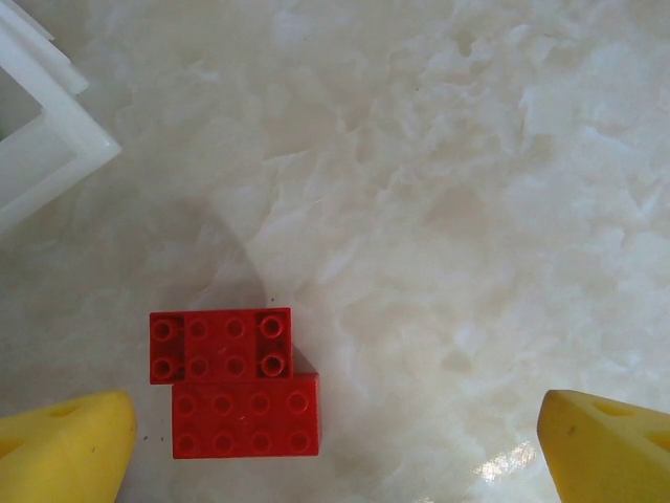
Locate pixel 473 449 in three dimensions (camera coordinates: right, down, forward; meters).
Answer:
(0.064, 0.089, 0.190)

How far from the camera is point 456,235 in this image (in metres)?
0.199

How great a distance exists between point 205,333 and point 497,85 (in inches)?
7.23

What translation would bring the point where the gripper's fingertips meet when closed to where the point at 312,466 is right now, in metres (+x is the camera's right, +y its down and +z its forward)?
(-0.011, 0.064, 0.099)

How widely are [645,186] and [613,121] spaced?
0.035 metres

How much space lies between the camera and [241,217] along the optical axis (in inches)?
8.07

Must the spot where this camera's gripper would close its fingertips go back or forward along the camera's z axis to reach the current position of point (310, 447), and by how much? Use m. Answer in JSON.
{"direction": "forward", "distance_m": 0.080}

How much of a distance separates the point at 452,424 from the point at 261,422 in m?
0.088

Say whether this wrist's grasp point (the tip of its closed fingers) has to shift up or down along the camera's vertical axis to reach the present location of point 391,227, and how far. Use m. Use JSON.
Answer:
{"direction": "up", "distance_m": 0.049}

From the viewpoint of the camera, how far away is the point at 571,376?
0.625 ft

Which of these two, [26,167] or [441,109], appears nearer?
[26,167]

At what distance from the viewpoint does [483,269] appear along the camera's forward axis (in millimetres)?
197

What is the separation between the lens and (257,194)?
20.6 cm

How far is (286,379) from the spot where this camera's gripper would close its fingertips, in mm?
88

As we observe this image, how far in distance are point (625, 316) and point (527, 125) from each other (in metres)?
0.103

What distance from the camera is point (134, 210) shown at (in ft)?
0.682

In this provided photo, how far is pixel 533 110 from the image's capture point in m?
0.203

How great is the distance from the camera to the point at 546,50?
0.206 m

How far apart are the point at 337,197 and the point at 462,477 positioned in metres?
0.144

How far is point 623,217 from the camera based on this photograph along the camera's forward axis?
7.73 inches

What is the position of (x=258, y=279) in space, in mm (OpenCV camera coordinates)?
(-38, 11, 202)

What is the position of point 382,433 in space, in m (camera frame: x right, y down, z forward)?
(0.022, 0.083, 0.192)

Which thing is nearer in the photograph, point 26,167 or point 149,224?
point 26,167

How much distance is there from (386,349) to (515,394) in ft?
0.207
